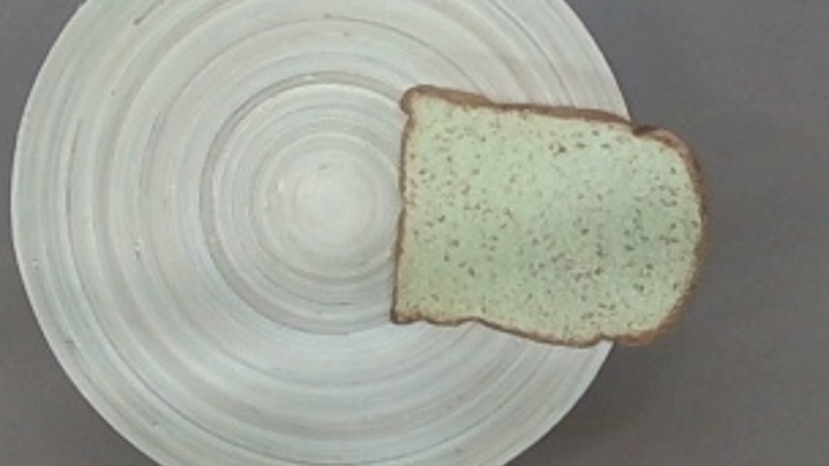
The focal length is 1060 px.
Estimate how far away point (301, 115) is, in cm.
52.1
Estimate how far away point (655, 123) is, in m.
0.529
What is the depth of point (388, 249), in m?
0.532
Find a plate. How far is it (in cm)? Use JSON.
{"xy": [208, 137], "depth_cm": 52.1}
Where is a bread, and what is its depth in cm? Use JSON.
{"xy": [546, 219], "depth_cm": 48.7}
